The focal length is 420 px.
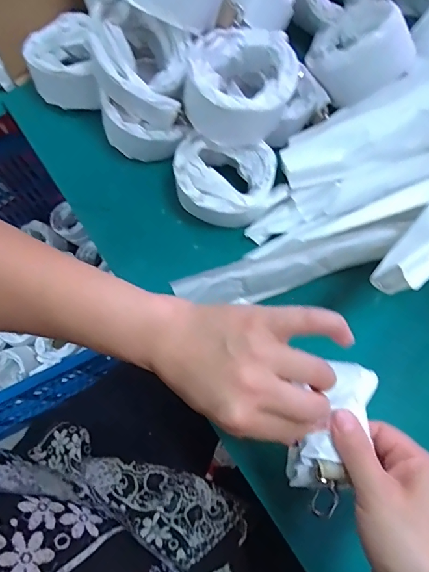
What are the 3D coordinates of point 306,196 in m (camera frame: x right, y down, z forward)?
(0.087, -0.084, 0.394)

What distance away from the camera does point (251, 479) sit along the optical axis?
385 mm

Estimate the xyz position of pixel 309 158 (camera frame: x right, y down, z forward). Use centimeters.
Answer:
(8.5, -11.4, 37.5)

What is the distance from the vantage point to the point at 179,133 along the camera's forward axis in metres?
0.413

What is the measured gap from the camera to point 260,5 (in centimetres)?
42.7

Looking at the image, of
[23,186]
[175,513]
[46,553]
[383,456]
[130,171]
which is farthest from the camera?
[23,186]

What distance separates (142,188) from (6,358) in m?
0.774

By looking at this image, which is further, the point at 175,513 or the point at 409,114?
the point at 175,513

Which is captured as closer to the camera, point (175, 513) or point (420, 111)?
point (420, 111)

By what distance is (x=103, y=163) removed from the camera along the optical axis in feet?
1.519

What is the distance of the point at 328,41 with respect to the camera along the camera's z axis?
0.447m

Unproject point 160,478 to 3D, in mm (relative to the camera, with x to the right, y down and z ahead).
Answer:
(-56, 202, 440)

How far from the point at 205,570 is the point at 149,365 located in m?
0.236

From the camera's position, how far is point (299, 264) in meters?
0.378

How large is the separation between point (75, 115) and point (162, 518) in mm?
434

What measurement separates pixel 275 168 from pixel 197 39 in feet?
0.429

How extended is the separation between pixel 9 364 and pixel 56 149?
0.736 meters

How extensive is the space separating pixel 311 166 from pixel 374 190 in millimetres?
59

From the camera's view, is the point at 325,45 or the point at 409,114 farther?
the point at 325,45

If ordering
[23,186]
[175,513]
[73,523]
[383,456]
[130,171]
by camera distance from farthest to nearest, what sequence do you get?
[23,186]
[130,171]
[175,513]
[383,456]
[73,523]

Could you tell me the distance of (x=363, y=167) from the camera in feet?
1.203

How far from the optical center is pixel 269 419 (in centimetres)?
23.8

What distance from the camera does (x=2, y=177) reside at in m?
0.931
